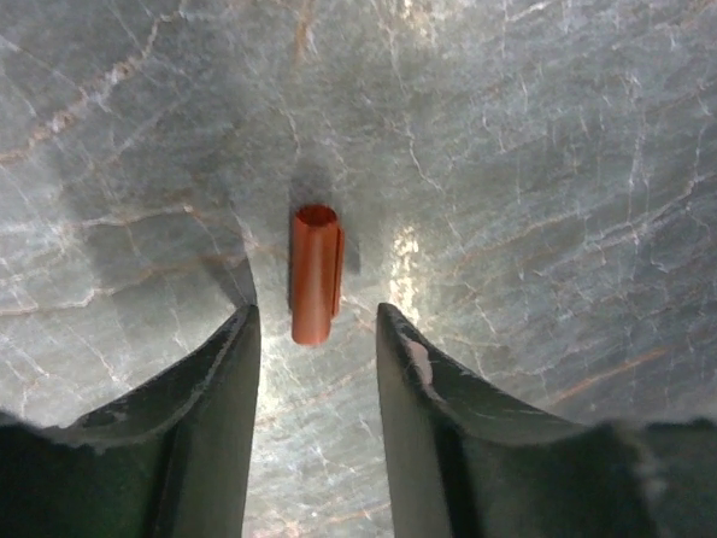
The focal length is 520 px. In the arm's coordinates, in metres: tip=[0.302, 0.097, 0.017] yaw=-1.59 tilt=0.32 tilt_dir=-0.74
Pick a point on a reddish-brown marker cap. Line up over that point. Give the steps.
Reddish-brown marker cap: pixel (317, 235)
Going straight down, the gripper lands at: (316, 315)
Gap right in the picture: about 0.000 m
Gap up in the picture: about 0.029 m
Picture right, in the arm's axes = (cos(yaw), sin(yaw)) = (cos(-1.59), sin(-1.59)) = (-0.019, -1.000)
Picture up, in the arm's axes = (-sin(yaw), cos(yaw)) = (1.000, -0.019)
Move = gap right * picture right + gap up * picture up = 0.000 * (-0.019, -1.000) + 0.029 * (1.000, -0.019) = (0.029, -0.001) m
Goal = tip + move = (0.302, 0.097) + (0.029, -0.001) = (0.331, 0.096) m
Distance to move = sqrt(0.029^2 + (-0.001)^2) = 0.029 m
Already lined up (within 0.02 m)? 0.029 >= 0.02, so no
